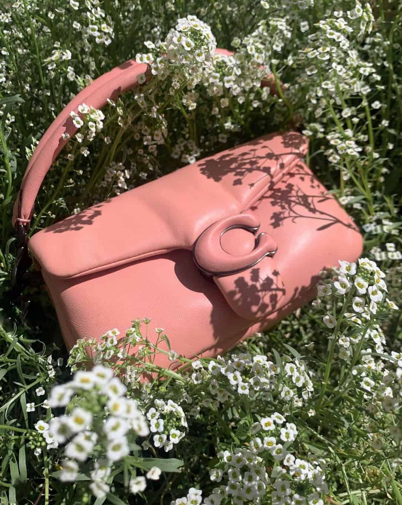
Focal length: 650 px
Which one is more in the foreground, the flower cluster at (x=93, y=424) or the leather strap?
the flower cluster

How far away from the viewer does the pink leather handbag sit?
47.2 cm

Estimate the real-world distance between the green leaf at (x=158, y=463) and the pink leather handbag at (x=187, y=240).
16.0 cm

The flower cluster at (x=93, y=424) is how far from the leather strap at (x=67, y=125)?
23.7 cm

